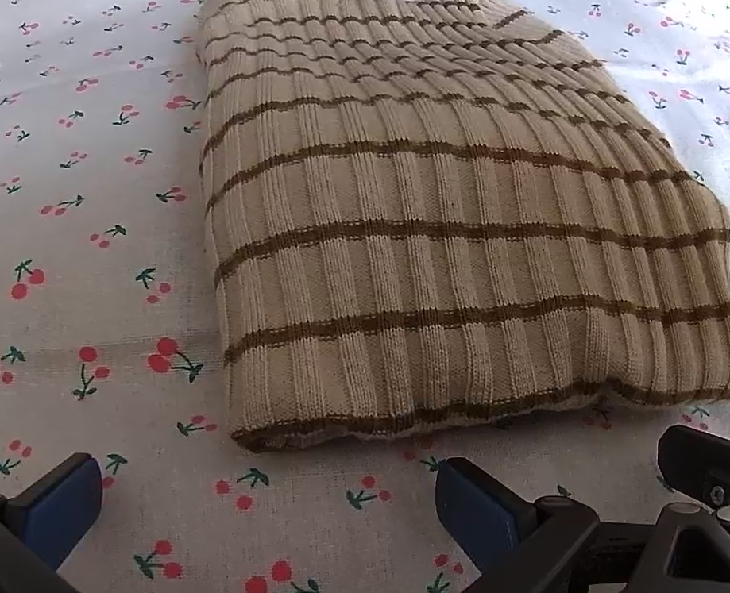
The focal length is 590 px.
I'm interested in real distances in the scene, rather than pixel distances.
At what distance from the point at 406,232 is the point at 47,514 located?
0.386ft

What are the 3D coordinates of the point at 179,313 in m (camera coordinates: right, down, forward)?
(-0.062, 0.005, 0.193)

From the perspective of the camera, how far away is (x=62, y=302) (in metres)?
0.192

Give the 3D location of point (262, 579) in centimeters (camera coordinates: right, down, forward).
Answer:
(-2.4, 7.3, 13.8)

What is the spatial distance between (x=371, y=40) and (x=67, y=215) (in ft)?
0.518

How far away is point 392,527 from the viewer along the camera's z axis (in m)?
0.152

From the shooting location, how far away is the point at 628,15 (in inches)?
15.07

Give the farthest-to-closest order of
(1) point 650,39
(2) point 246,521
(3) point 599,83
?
(1) point 650,39, (3) point 599,83, (2) point 246,521

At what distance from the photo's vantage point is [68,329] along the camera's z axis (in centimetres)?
18.5

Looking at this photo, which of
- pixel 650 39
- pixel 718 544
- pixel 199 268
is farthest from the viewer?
pixel 650 39

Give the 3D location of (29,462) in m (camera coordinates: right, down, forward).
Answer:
(-0.100, 0.050, 0.153)

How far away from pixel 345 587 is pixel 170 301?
0.112 m

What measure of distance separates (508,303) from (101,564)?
0.132m

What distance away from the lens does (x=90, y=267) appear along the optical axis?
0.202 metres

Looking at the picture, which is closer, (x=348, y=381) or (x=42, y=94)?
(x=348, y=381)

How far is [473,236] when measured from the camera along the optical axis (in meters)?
0.171

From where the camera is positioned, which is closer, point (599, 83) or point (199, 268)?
point (199, 268)

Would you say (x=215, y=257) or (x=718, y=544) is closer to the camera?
(x=718, y=544)

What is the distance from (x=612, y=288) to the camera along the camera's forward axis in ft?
0.568

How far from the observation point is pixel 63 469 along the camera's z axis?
118mm

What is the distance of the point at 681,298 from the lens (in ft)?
0.589

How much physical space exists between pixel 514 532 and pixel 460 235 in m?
0.093

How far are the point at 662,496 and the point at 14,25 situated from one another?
1.566ft
